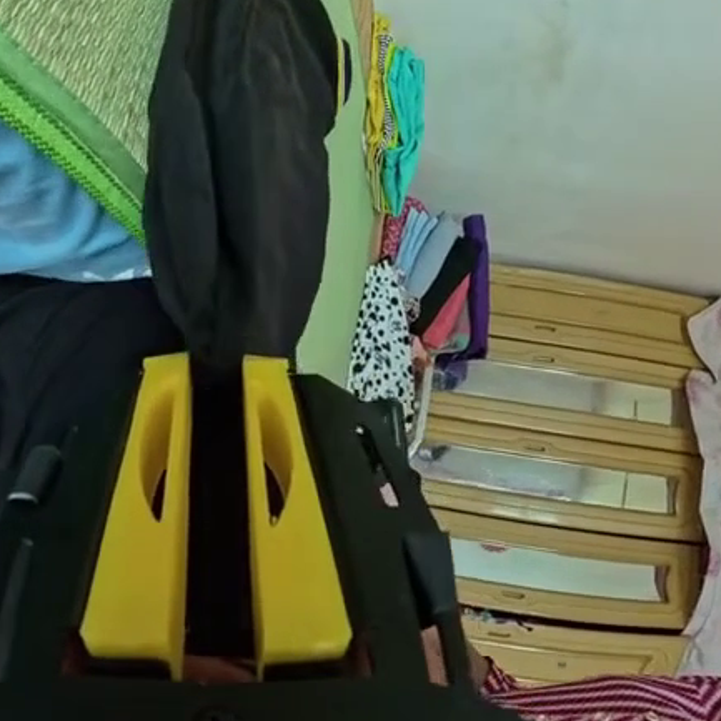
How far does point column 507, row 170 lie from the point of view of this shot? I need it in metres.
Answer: Approximately 1.483 m.
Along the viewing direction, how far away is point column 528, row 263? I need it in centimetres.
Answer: Approximately 203.8 cm.
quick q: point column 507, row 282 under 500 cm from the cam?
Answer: Yes.
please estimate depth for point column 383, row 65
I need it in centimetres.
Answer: Approximately 94.4 cm.
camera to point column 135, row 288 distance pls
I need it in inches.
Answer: Approximately 9.5 in.
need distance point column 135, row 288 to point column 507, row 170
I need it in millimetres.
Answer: Approximately 1505 mm.
